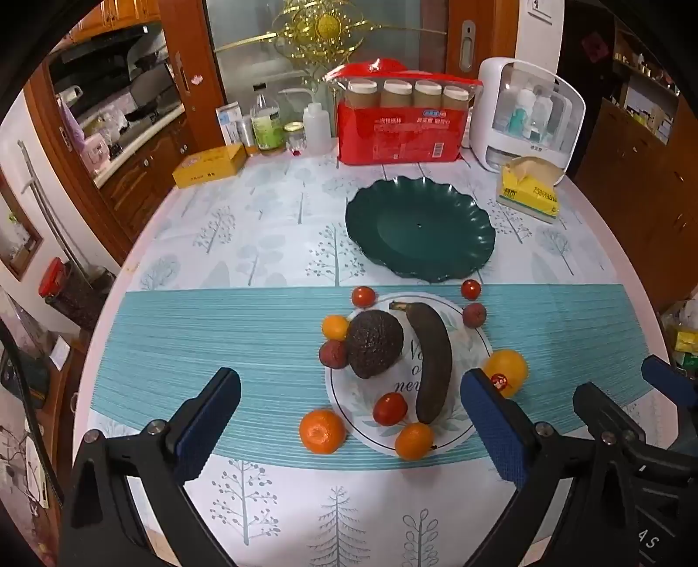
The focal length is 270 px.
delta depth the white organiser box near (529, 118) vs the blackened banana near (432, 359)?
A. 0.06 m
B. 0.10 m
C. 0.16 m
C
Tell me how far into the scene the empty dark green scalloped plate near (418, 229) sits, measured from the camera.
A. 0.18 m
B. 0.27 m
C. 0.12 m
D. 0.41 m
D
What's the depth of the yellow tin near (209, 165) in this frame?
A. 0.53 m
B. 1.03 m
A
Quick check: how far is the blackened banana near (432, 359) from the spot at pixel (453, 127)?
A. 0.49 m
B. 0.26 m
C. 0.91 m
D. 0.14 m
A
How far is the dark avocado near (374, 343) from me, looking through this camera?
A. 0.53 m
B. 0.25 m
B
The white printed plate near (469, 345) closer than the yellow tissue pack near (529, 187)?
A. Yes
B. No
A
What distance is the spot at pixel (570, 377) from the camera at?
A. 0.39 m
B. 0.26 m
B
